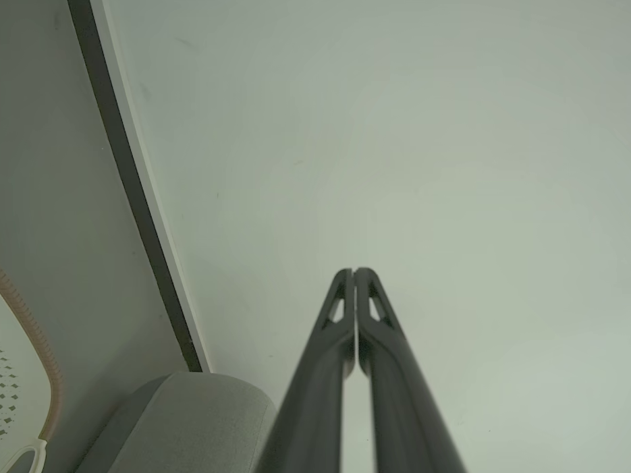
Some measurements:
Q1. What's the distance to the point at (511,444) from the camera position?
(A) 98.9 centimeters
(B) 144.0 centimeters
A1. (A) 98.9 centimeters

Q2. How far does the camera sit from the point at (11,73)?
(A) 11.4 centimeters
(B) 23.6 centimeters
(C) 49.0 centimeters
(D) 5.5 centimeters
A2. (C) 49.0 centimeters

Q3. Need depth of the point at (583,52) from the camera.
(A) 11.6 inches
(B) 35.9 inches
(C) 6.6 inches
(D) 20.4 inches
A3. (D) 20.4 inches

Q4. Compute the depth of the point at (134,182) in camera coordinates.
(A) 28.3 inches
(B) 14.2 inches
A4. (A) 28.3 inches

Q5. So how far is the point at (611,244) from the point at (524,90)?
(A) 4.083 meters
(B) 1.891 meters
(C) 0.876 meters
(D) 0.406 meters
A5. (D) 0.406 meters

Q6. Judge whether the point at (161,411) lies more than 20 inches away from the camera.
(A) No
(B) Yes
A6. (B) Yes

